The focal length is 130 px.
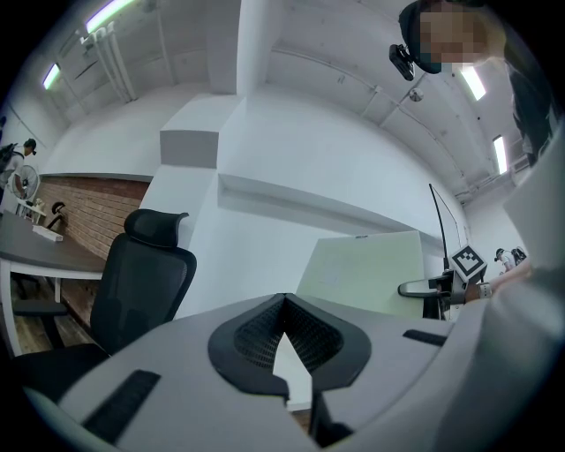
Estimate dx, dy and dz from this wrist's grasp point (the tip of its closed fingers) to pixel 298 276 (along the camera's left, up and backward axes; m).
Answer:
(-0.090, -0.257, -0.674)

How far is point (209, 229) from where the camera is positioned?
733 millimetres

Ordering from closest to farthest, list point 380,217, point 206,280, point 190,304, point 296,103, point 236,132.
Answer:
point 190,304, point 206,280, point 236,132, point 380,217, point 296,103

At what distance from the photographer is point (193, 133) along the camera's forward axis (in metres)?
0.564

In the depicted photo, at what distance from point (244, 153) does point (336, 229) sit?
82.9 centimetres

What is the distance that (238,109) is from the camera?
2.356 feet

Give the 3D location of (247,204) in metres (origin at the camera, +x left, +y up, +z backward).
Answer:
(0.232, 0.145, -0.857)

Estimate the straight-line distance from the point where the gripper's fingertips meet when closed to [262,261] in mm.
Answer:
690

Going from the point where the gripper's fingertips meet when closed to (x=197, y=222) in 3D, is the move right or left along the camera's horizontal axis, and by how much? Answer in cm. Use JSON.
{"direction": "left", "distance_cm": 42.2}

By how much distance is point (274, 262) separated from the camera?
0.782 metres

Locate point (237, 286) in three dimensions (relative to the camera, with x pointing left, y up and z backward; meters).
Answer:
(0.259, -0.342, -0.697)

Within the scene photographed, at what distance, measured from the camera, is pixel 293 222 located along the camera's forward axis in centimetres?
88.7

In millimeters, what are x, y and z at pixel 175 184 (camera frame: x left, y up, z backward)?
(599, 231, -607)

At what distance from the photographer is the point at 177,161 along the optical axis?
638mm

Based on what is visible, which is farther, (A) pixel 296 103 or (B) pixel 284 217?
(A) pixel 296 103

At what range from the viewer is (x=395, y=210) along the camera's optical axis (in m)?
0.947

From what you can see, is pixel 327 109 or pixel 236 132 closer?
pixel 236 132

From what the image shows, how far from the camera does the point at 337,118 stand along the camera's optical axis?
4.015 ft

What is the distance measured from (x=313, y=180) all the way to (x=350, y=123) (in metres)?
1.199

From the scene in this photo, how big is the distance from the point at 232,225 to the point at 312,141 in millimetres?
894

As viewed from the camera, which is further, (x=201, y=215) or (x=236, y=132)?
(x=236, y=132)

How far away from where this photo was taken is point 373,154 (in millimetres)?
1145

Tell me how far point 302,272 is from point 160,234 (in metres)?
0.757

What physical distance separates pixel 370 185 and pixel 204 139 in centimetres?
120.6

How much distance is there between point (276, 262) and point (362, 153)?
1.268 metres

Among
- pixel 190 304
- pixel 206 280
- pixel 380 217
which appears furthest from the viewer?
pixel 380 217

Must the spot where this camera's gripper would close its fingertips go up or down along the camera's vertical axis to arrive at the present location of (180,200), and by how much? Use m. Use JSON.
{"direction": "up", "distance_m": 0.186}
